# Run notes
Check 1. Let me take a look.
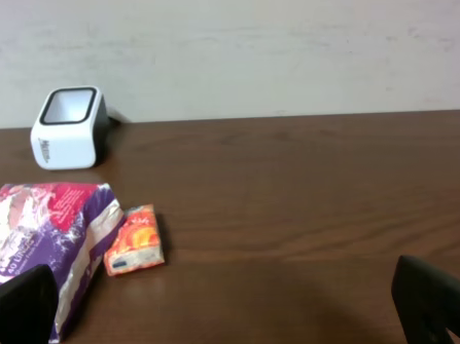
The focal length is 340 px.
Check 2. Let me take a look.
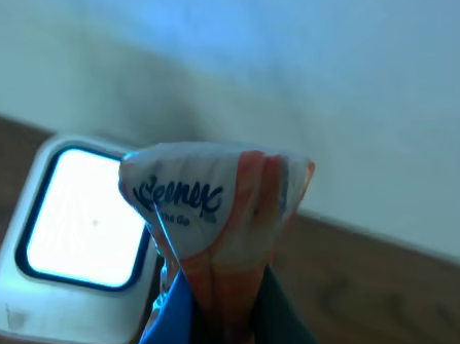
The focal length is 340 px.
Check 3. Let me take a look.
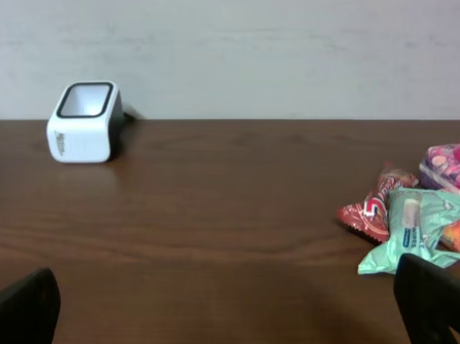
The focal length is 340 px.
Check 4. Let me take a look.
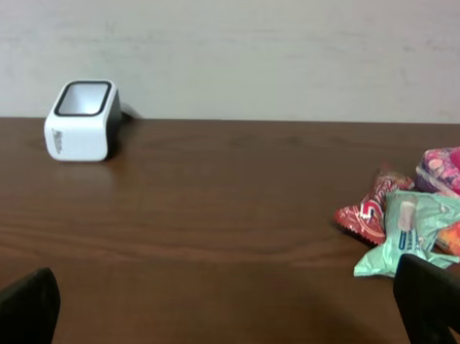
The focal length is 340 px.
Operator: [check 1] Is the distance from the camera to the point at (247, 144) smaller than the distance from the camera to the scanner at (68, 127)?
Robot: No
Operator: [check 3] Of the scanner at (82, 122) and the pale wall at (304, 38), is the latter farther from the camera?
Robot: Yes
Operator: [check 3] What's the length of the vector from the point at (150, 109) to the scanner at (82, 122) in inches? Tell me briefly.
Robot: From the point at (150, 109) to the scanner at (82, 122) it is 6.7 in.
